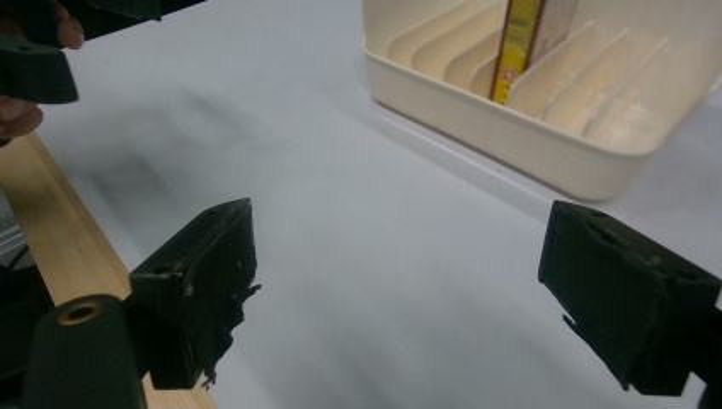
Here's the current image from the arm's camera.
range to the box located at (x=521, y=43):
238 mm
camera range to the tray located at (x=511, y=142):
251 mm
point (x=334, y=137) depth:
313 mm
Distance (point (x=268, y=198), the tray located at (x=511, y=142)):
175 mm
point (x=504, y=391) z-depth:
174 mm
distance from camera to point (x=167, y=304):
61 mm
